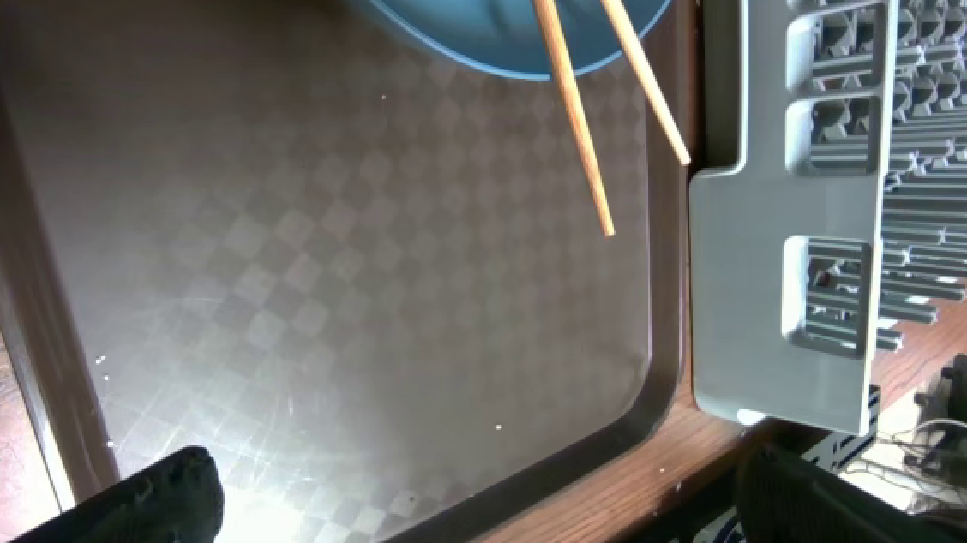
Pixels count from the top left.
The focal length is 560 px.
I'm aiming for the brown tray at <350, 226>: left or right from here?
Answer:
left
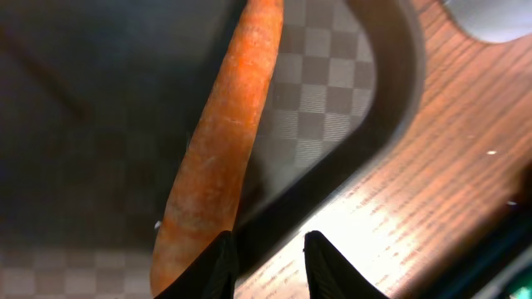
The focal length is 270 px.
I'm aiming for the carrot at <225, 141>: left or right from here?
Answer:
left
